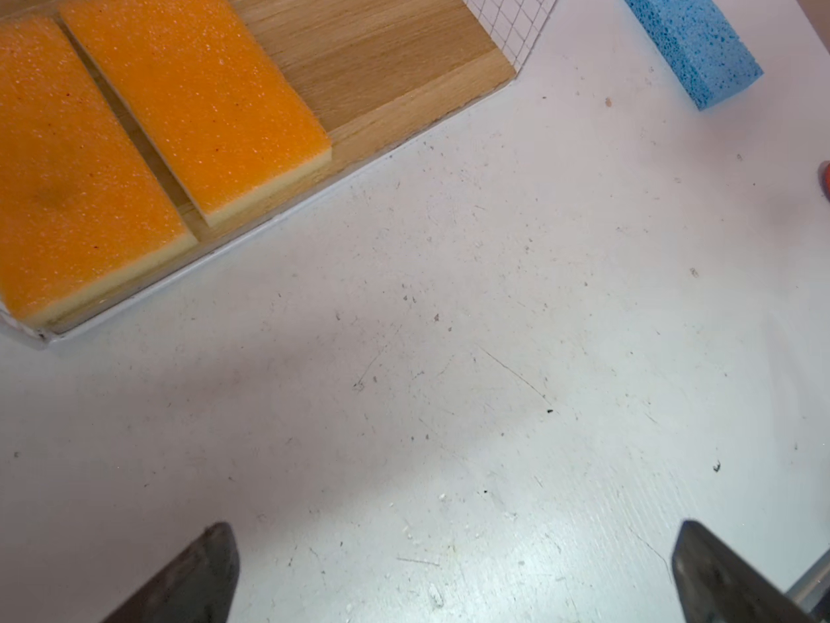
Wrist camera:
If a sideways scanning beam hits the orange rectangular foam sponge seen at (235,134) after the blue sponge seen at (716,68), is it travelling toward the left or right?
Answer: Left
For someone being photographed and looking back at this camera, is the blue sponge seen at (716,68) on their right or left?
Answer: Left
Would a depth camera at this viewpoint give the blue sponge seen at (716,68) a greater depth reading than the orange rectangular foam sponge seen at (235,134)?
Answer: Yes
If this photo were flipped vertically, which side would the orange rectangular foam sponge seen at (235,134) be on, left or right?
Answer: Left
